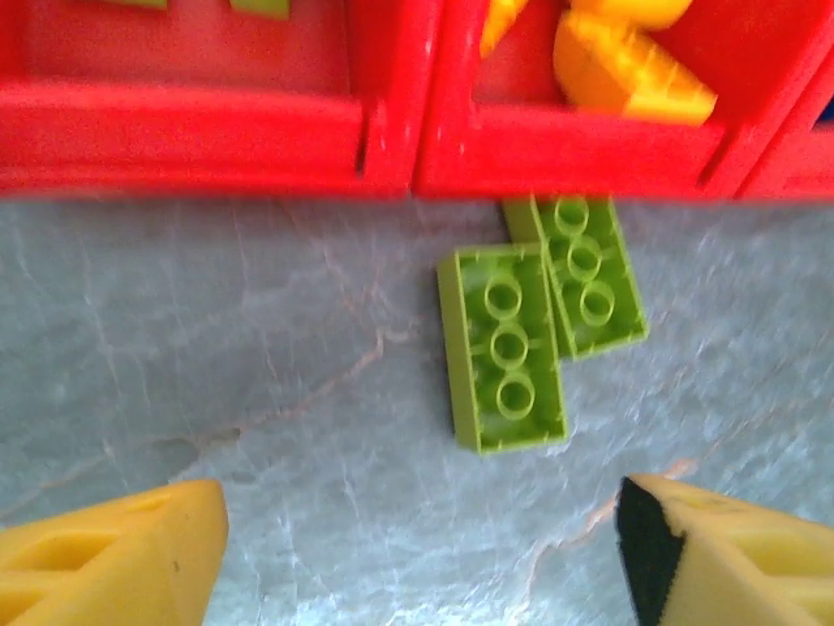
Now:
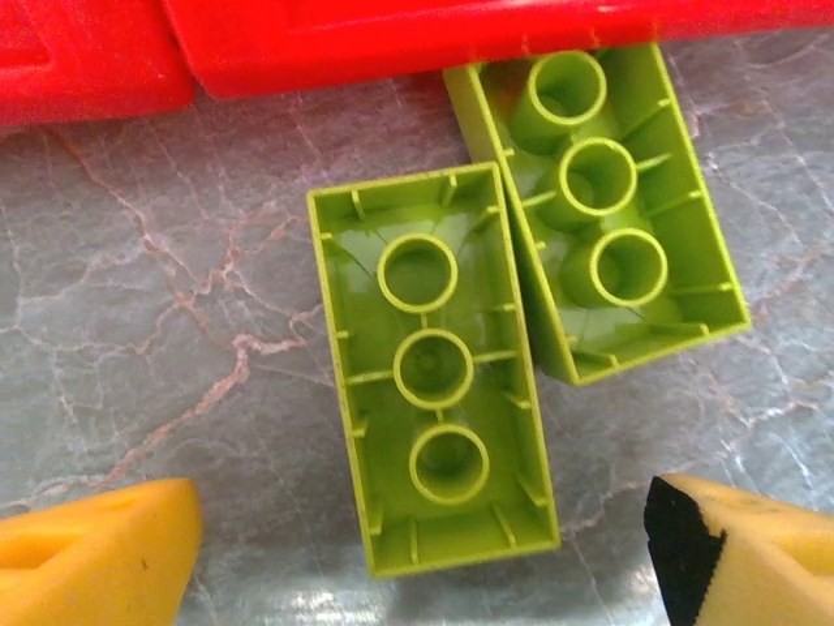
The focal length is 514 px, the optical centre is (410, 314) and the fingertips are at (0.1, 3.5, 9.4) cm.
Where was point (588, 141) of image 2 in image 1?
[581, 244]
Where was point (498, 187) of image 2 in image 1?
[542, 260]
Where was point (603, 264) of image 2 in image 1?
[584, 303]
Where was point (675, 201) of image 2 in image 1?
[616, 276]
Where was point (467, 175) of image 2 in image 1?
[528, 252]
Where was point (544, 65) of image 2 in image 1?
[561, 203]
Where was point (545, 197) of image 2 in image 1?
[557, 269]
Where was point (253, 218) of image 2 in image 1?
[391, 262]
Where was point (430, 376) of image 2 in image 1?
[505, 352]
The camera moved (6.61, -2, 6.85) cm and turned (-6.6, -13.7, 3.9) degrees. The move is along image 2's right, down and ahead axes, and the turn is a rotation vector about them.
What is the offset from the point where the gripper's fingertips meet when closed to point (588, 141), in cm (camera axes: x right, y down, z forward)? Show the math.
Same point in image 1: (581, 244)
Lens distortion: small
With the camera's turn undone = (581, 244) rotated by (6.6, 13.7, -3.9) degrees = (731, 152)
Disparity in x = 731 - 588 = 143 px
Pixels from centre = 731 - 410 = 321 px
Depth = (focal length * move right - pixels from centre * move ahead) / disparity = (514 * 6.61 - 321 * 6.85) / 143 = (3397.54 - 2198.85) / 143 = 1198.69 / 143 = 8.4 cm
Right of the camera = (x - centre x) * depth / focal length = (588 - 410) * 8.4 / 514 = 2.9 cm
Down from the camera = (y - centre y) * depth / focal length = (141 - 314) * 8.4 / 514 = -2.8 cm
From the fingertips = (right, down, depth) - fingertips = (2.9, -2.8, 8.4) - (0.1, 3.5, 9.4) = (2.8, -6.3, -1.0) cm
Between the fingers? no
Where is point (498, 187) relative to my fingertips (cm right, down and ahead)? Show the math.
Same point in image 1: (542, 260)
Lens distortion: small
With the camera's turn undone = (542, 260) rotated by (6.6, 13.7, -3.9) degrees = (682, 176)
Disparity in x = 682 - 498 = 184 px
Pixels from centre = 682 - 410 = 272 px
Depth = (focal length * move right - pixels from centre * move ahead) / disparity = (514 * 6.61 - 272 * 6.85) / 184 = (3397.54 - 1863.2) / 184 = 1534.34 / 184 = 8.3 cm
Right of the camera = (x - centre x) * depth / focal length = (498 - 410) * 8.3 / 514 = 1.4 cm
Down from the camera = (y - centre y) * depth / focal length = (187 - 314) * 8.3 / 514 = -2.1 cm
From the fingertips = (right, down, depth) - fingertips = (1.4, -2.1, 8.3) - (0.1, 3.5, 9.4) = (1.3, -5.6, -1.1) cm
Between the fingers? no
